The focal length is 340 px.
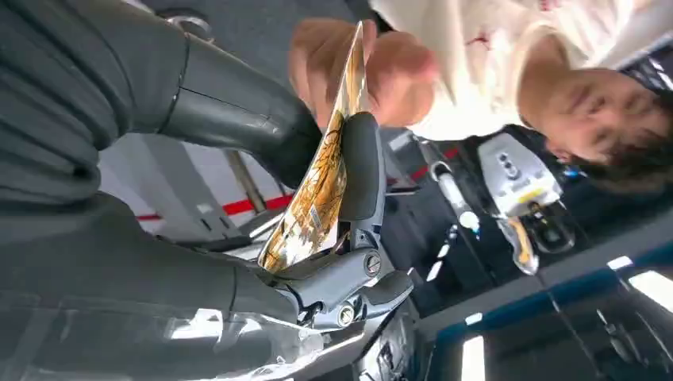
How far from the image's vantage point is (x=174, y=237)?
3.399 feet

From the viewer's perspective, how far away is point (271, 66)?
2064 millimetres

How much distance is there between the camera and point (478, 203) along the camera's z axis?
5.698 feet
